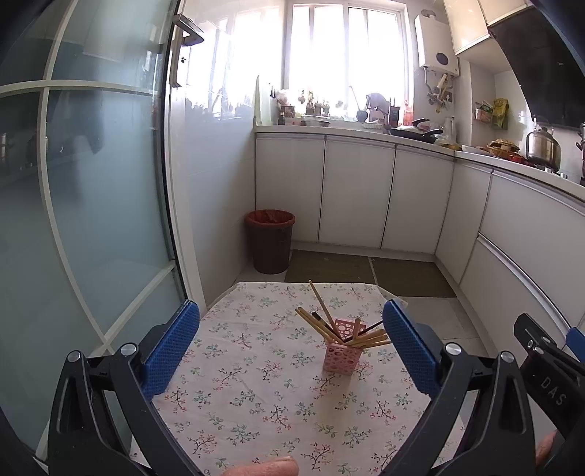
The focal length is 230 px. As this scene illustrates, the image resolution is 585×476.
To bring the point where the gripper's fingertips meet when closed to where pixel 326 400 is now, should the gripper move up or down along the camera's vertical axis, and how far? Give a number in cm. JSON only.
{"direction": "down", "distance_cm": 28.3}

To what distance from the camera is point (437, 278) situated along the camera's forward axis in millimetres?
1203

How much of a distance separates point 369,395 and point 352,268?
0.984 metres

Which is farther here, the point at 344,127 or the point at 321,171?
the point at 344,127

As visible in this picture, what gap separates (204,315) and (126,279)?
0.325 meters

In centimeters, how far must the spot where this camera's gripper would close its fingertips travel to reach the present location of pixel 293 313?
49.6

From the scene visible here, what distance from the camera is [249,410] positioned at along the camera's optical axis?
13.18 inches

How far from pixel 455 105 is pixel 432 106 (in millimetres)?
222

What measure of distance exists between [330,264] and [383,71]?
166.9cm

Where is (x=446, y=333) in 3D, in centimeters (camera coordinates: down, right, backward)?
(43.1, 71.1, -79.4)

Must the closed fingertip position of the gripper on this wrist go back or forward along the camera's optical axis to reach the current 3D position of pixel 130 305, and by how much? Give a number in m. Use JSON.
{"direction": "forward", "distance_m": 0.191}

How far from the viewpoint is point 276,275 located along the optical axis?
1.231 meters

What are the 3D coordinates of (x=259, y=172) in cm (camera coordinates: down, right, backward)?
(-40.2, -19.6, -129.1)

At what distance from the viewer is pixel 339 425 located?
30.7 centimetres

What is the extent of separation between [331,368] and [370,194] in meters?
1.043

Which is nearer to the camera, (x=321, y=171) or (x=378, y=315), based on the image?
(x=378, y=315)

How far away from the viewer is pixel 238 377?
40.5 centimetres

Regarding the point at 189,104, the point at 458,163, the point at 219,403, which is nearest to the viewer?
the point at 219,403

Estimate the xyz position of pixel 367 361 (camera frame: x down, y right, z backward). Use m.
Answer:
(0.281, 0.174, -0.450)

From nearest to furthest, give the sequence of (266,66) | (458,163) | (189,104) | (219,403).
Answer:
(219,403) → (189,104) → (458,163) → (266,66)

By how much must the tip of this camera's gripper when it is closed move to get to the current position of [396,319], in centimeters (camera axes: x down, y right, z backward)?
(0.2, 4.9, 3.8)

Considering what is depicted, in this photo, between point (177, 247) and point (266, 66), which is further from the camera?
point (266, 66)

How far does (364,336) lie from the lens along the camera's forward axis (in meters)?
0.363

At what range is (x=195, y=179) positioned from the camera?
0.690 metres

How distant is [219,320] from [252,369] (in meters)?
0.185

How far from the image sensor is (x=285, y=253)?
1233 mm

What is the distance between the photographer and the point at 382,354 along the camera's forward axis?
464mm
